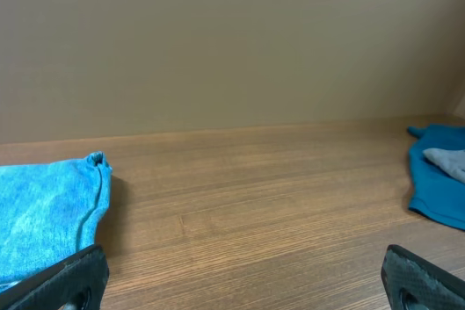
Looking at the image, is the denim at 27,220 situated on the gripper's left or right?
left

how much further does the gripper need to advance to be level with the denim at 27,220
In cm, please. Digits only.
16.3

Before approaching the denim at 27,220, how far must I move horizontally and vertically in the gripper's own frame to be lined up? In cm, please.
22.8 left, 11.4 down

